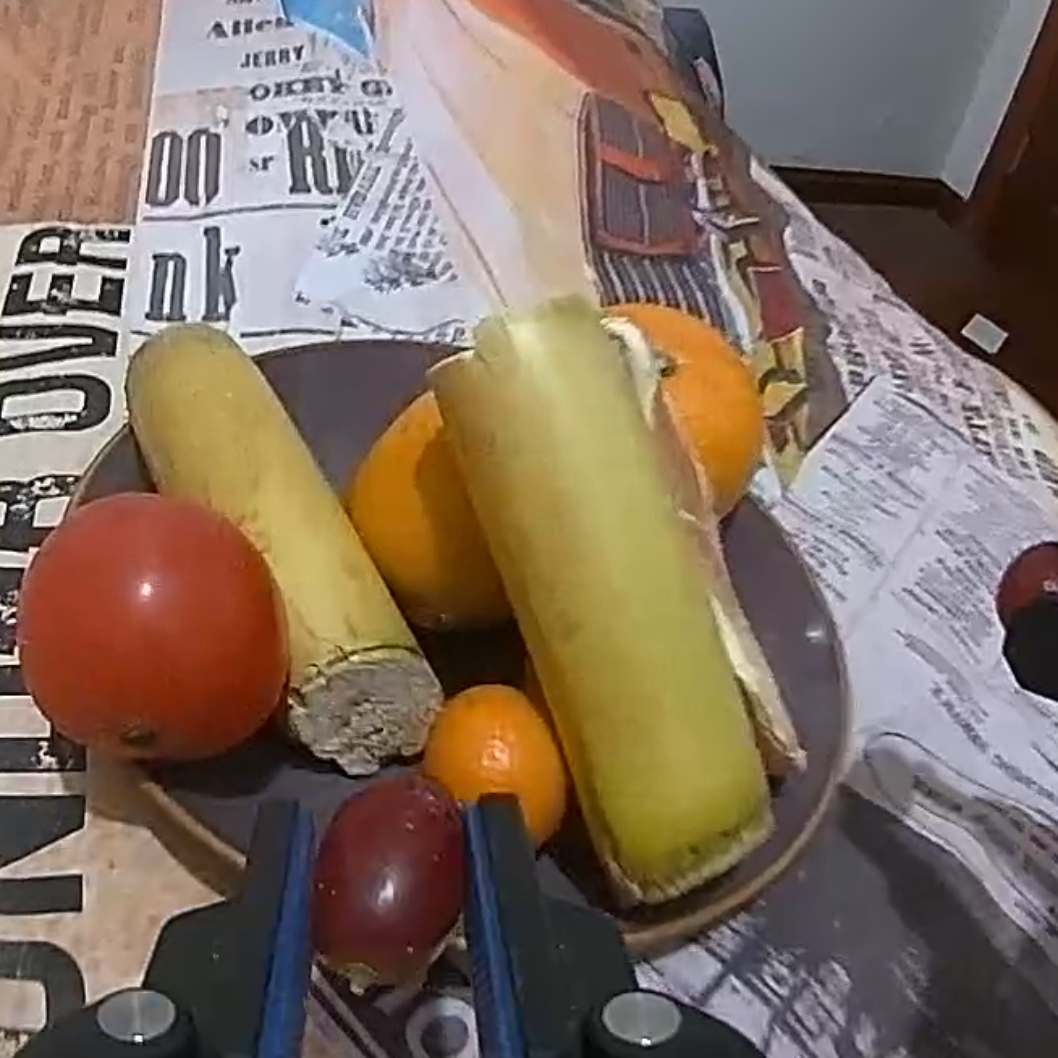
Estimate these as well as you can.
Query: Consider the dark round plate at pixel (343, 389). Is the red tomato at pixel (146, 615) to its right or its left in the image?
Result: left
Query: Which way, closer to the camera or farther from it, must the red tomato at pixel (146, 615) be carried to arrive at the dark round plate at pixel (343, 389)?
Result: farther
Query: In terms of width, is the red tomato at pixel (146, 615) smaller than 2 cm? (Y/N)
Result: N
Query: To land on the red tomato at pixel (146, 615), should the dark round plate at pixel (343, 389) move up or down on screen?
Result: down
